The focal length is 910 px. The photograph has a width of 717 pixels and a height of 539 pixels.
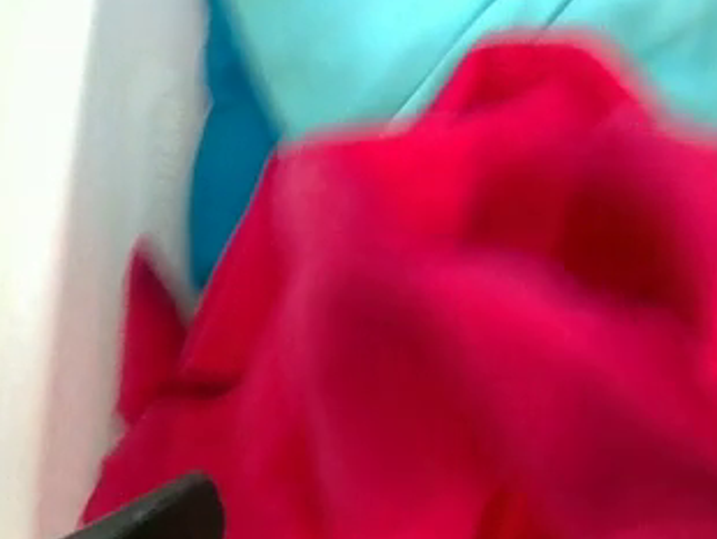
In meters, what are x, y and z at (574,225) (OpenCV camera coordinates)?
(0.054, -0.011, 0.223)

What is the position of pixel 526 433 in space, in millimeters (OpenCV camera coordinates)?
(30, 29, 158)

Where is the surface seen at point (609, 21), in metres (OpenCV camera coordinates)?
(0.080, -0.078, 0.290)

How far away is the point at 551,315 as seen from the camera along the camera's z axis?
15.8cm

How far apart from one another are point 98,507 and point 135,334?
2.28 inches

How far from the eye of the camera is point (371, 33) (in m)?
0.30

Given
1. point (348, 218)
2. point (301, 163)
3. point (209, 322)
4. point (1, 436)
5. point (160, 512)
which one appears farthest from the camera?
point (1, 436)

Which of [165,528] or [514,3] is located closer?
[165,528]

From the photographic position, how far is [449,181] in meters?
0.24

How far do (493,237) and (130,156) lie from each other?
163 mm

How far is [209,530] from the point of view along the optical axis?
145 millimetres

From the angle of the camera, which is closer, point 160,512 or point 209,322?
point 160,512

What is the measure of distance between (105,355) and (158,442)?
1.84 inches

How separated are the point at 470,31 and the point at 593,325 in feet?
0.54

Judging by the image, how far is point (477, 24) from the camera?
300 mm

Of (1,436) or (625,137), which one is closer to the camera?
(625,137)

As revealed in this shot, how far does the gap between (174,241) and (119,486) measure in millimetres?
99

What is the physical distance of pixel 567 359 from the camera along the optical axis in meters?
0.15

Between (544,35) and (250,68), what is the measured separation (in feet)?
0.35

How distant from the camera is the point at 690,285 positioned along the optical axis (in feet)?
0.57

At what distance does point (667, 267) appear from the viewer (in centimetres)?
18.2

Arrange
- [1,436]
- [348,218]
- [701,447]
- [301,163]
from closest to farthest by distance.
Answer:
[701,447], [348,218], [301,163], [1,436]

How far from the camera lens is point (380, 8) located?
30.3cm
